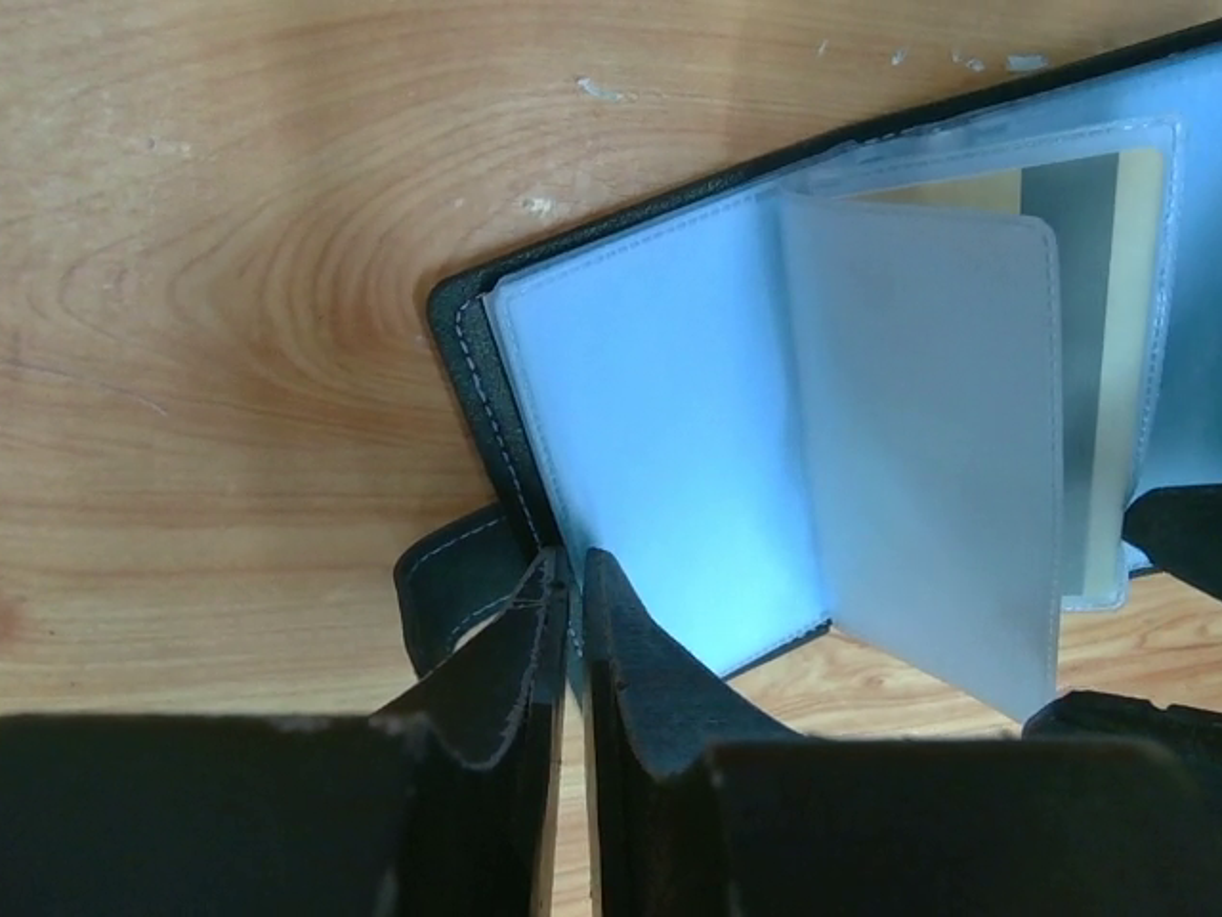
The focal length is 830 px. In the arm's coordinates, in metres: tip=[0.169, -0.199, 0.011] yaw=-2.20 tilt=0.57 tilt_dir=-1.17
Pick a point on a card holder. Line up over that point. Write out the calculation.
Card holder: pixel (642, 459)
Going straight down, the gripper lands at: (563, 546)
Offset right in the picture ≈ 0.011 m
Offset up in the picture ≈ 0.020 m
Picture right, in the arm's axes = (cos(yaw), sin(yaw)) = (cos(-2.20), sin(-2.20)) = (-0.589, -0.808)
Picture up, in the arm's axes = (-sin(yaw), cos(yaw)) = (0.808, -0.589)
Move = offset right * picture right + offset up * picture up = 0.011 * (-0.589, -0.808) + 0.020 * (0.808, -0.589) = (0.010, -0.021) m
New position = tip + move = (0.169, -0.199) + (0.010, -0.021) = (0.179, -0.220) m
Distance to move = sqrt(0.010^2 + (-0.021)^2) = 0.023 m
Lined up before the move (within 0.02 m)? 0.023 >= 0.02, so no
